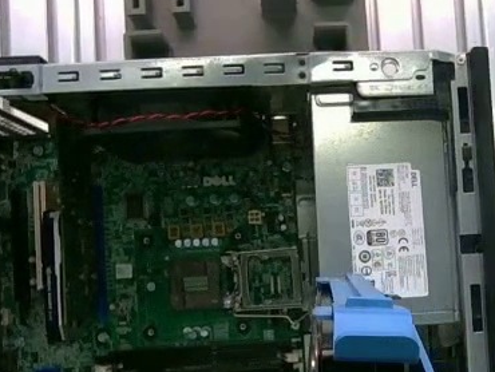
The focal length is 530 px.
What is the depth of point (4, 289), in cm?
42.6
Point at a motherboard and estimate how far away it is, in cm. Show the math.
Pixel: (179, 249)
Endpoints: (2, 287), (305, 283)
Apparent size = sqrt((305 - 2)^2 + (287 - 283)^2) = 303 px
True size: about 24.6 cm
Distance = focal length * true size / apparent size = 530 * 24.6 / 303 = 43.0 cm
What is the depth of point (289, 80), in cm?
29.1
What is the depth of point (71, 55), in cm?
45.6
